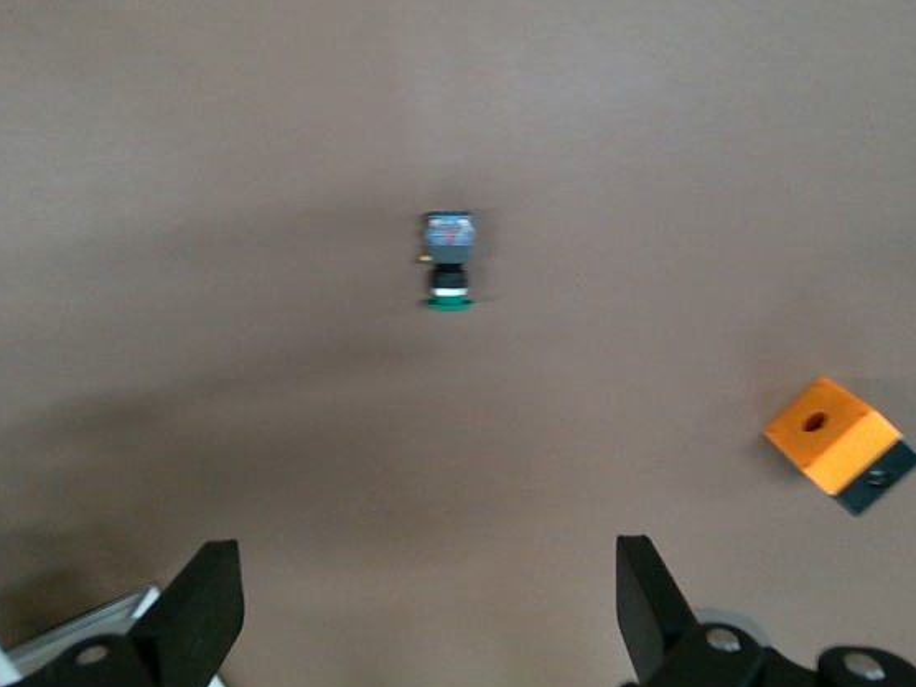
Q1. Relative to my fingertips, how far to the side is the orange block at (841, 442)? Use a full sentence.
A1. With respect to the gripper tips, the lateral displacement of the orange block at (841, 442) is 0.302 m to the right.

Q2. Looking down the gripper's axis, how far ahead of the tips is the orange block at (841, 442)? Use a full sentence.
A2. Looking down the gripper's axis, the fingertips are behind the orange block at (841, 442) by 0.320 m.

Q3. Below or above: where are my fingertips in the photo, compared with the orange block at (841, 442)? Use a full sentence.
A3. The fingertips appear below the orange block at (841, 442) in the photo.

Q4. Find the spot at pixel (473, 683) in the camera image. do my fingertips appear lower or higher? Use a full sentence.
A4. In the camera image, the fingertips appear higher than the spot at pixel (473, 683).

